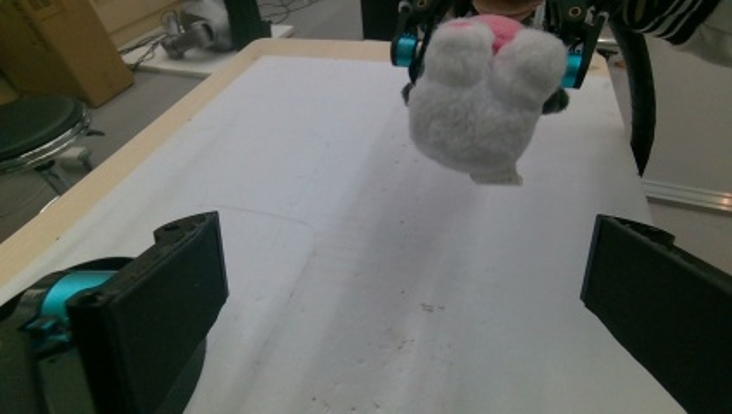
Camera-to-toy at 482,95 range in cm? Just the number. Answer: 12.2
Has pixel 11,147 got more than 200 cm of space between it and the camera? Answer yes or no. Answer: No.
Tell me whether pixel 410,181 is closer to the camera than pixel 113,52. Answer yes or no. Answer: Yes.
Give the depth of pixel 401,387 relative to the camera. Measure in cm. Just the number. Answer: 23.0
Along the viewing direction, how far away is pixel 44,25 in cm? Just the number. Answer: 165.5
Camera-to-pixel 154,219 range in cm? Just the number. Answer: 35.3
